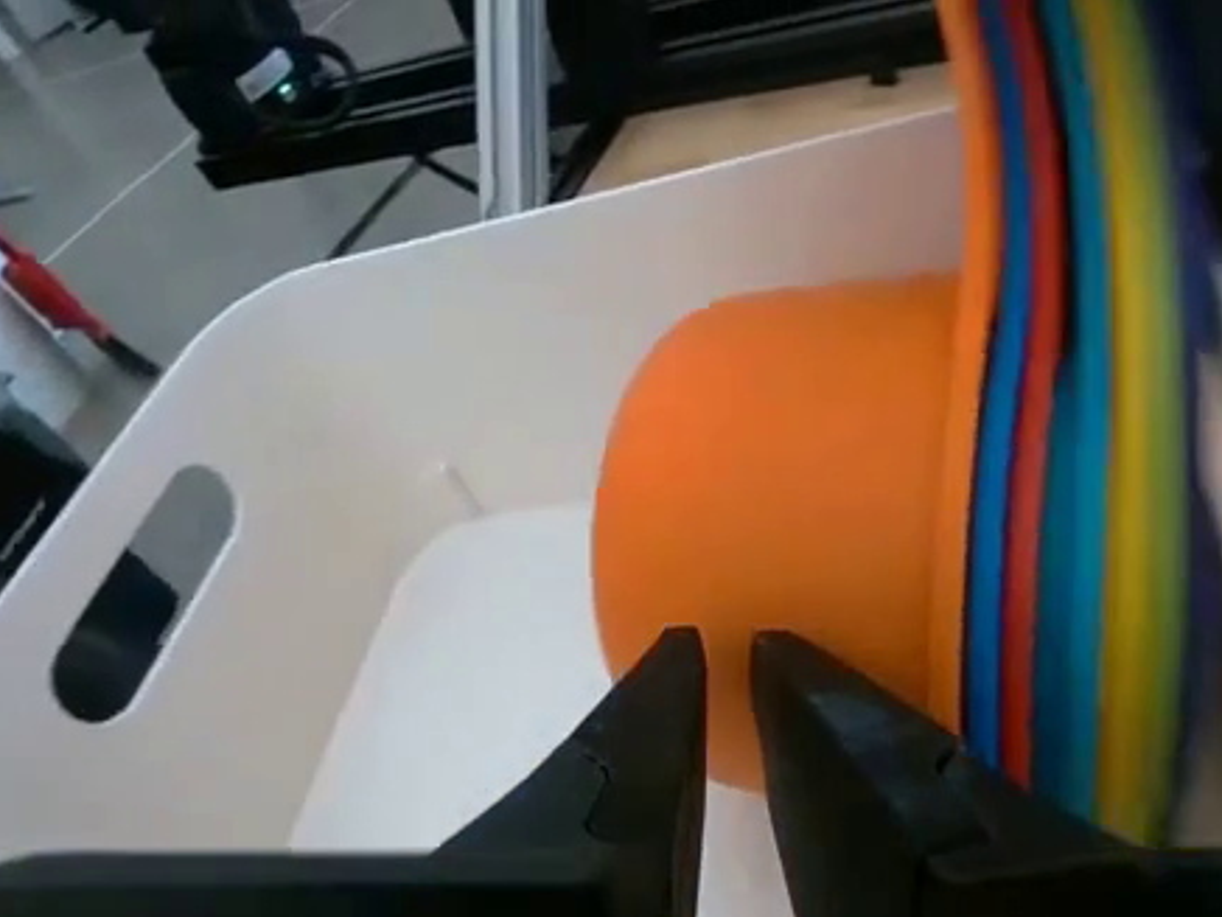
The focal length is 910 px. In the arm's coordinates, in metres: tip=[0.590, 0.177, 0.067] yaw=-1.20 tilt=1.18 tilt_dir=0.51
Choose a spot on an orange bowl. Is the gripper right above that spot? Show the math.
Orange bowl: pixel (808, 528)
Spot straight below the gripper: (837, 870)
Offset right in the picture ≈ 0.011 m (as if seen from straight overhead; perspective puts the point's pixel left of the landing spot)
Offset up in the picture ≈ 0.010 m
Picture right, in the arm's axes = (cos(yaw), sin(yaw)) = (cos(-1.20), sin(-1.20)) = (0.362, -0.932)
Picture up, in the arm's axes = (-sin(yaw), cos(yaw)) = (0.932, 0.362)
Move = offset right × picture right + offset up × picture up = 0.011 × (0.362, -0.932) + 0.010 × (0.932, 0.362) = (0.013, -0.007) m
Goal = tip + move = (0.590, 0.177) + (0.013, -0.007) = (0.603, 0.170) m
Distance to move = √(0.013² + (-0.007)²) = 0.015 m
Lined up (within 0.02 m)? 0.015 < 0.02, so yes
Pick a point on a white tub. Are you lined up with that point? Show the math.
White tub: pixel (332, 472)
Spot straight below the gripper: (837, 870)
Offset right in the picture ≈ -0.104 m
Offset up in the picture ≈ 0.100 m
Picture right, in the arm's axes = (cos(yaw), sin(yaw)) = (cos(-1.20), sin(-1.20)) = (0.362, -0.932)
Picture up, in the arm's axes = (-sin(yaw), cos(yaw)) = (0.932, 0.362)
Move = offset right × picture right + offset up × picture up = -0.104 × (0.362, -0.932) + 0.100 × (0.932, 0.362) = (0.056, 0.133) m
Goal = tip + move = (0.590, 0.177) + (0.056, 0.133) = (0.646, 0.310) m
Distance to move = √(0.056² + 0.133²) = 0.144 m
Lined up (within 0.02 m)? 0.144 ≥ 0.02, so no
